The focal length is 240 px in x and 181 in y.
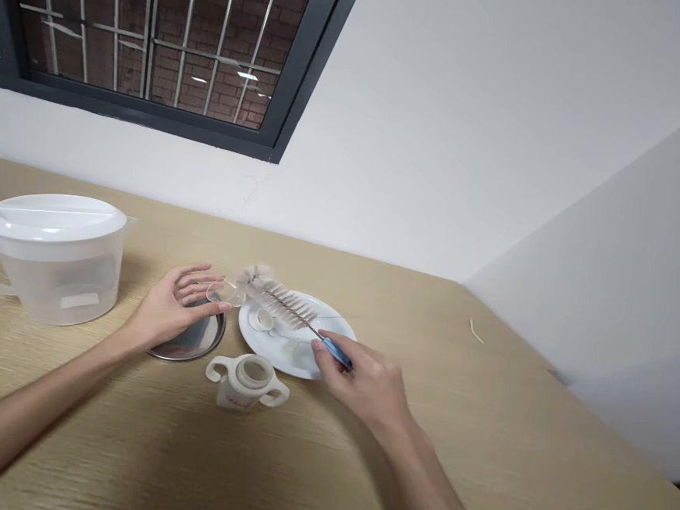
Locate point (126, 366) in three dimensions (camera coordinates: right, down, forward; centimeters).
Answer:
(-26.8, 19.8, 25.2)

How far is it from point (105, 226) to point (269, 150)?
0.609 meters

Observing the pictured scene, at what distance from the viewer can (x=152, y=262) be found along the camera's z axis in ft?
1.475

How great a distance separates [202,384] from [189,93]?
190.8cm

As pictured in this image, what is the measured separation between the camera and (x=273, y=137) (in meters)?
0.670

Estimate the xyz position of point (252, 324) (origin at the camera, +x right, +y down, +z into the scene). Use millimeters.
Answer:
(-141, 153, 388)

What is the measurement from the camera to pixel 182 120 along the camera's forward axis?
22.07 inches

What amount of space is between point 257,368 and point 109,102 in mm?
935

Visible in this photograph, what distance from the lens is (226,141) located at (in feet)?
2.072

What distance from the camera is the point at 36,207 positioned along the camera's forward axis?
0.166m

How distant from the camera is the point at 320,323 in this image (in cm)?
45.3

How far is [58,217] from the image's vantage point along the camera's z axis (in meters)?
0.176

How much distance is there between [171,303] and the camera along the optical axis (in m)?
0.234

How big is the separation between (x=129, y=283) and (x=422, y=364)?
2.039 ft

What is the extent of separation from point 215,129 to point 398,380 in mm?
825

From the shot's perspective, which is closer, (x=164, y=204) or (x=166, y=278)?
(x=166, y=278)

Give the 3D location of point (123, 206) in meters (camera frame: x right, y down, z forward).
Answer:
(-0.655, -0.198, 0.574)

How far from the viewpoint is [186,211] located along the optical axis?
70.4cm

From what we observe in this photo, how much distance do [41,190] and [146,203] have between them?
0.369 metres
